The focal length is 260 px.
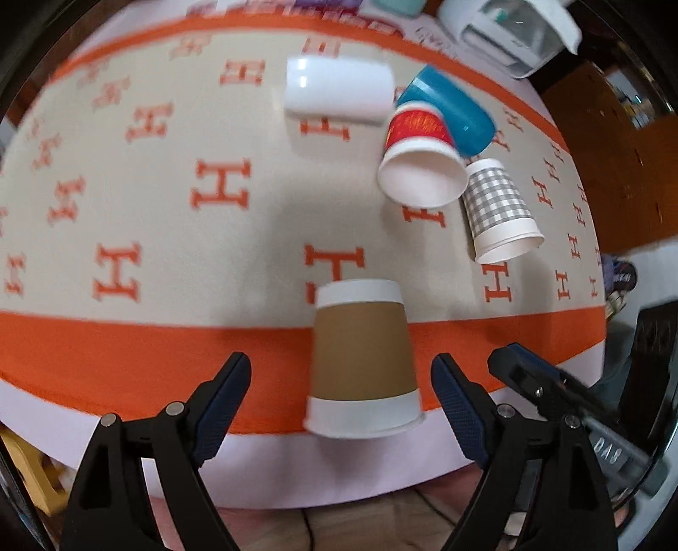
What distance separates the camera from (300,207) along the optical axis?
19.0 cm

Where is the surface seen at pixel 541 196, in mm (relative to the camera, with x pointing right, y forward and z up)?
(315, 294, 142)

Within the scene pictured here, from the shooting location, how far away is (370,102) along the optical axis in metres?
0.179

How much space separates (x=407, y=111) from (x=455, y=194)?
3.26 inches

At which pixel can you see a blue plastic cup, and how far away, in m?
(451, 110), 0.197 m

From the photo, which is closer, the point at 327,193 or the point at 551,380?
the point at 551,380

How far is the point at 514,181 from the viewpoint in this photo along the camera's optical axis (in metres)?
0.274

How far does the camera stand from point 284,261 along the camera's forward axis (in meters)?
0.182

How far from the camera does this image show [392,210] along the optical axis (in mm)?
211

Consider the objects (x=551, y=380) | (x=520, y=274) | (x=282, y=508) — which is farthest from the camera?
(x=520, y=274)

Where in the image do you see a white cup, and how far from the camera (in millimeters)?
[339, 91], 168 millimeters

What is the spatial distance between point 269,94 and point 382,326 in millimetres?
235

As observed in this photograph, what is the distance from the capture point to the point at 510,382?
119 millimetres

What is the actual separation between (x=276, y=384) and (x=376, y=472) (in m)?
0.118

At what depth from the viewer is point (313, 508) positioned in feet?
0.538

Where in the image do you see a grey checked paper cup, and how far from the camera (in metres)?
(500, 209), 0.179 metres

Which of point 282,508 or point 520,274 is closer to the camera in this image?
point 282,508

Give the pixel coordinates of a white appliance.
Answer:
(504, 31)

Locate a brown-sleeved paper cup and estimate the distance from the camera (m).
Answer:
(362,360), 0.127 m

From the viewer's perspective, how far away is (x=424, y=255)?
21.4cm

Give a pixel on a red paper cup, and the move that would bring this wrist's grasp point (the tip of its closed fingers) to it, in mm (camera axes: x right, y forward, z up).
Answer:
(419, 165), offset (62, 46, 127)

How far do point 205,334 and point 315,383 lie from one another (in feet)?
0.276

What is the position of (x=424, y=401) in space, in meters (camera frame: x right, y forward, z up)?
(0.073, 0.196, -0.096)
